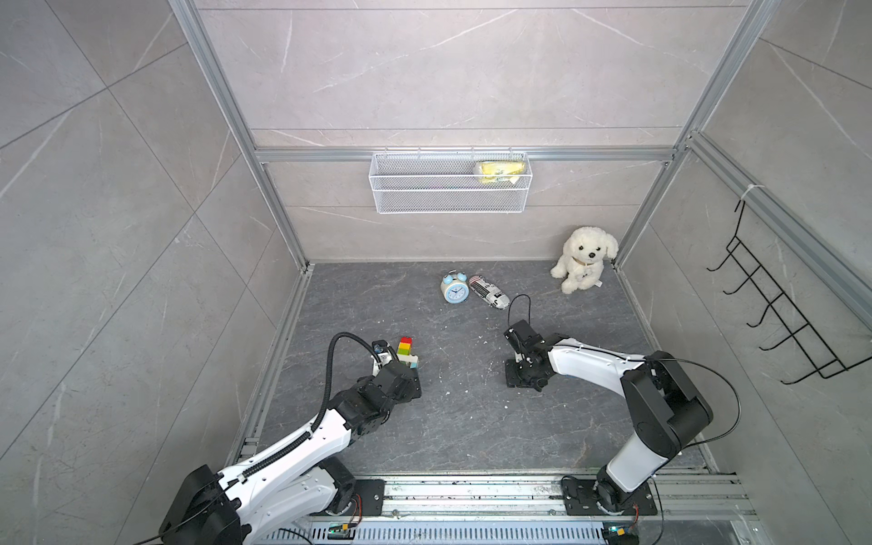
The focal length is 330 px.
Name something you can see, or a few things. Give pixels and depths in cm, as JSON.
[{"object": "white plush dog", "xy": [580, 263], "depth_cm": 105.9}, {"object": "blue alarm clock", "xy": [455, 287], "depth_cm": 106.1}, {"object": "aluminium mounting rail", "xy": [521, 498], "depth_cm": 76.1}]
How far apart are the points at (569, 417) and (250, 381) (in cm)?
89.6
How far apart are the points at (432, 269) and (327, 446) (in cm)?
78.3
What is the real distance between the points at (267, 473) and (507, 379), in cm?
54.9
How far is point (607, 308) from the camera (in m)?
1.103
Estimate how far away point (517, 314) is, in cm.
108.4
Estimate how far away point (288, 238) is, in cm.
114.8
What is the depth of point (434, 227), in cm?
115.4
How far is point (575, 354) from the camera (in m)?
0.610
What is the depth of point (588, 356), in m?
0.586
